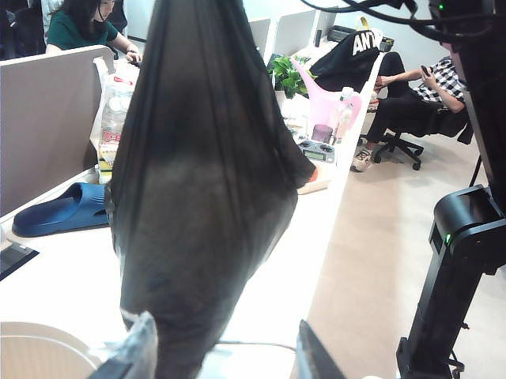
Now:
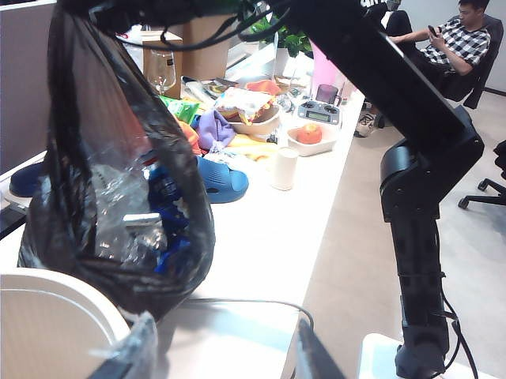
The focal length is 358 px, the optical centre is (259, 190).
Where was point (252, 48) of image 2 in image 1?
hidden
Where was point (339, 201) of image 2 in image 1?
[337, 236]
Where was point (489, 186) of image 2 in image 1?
hidden
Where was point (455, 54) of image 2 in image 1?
[447, 92]
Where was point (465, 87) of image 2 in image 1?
[458, 123]
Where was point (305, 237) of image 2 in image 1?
[301, 276]
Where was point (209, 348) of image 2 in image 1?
out of view
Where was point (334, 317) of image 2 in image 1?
[334, 356]
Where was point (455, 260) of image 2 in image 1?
hidden
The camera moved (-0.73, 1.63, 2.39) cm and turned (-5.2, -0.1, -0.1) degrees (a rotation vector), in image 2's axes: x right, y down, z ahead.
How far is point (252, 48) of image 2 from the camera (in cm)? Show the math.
Match in image 1: hidden, so can't triangulate
Estimated depth ≈ 188.4 cm
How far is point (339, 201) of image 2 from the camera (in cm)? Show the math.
Match in image 1: (337, 236)
Lens distortion: small
Corrected for the turn = (337, 236) rotated by (5.2, 0.1, 0.1) degrees = (337, 203)
Parallax in x = 337 − 339 = -2 px, too small to triangulate
Estimated depth ≈ 233.3 cm
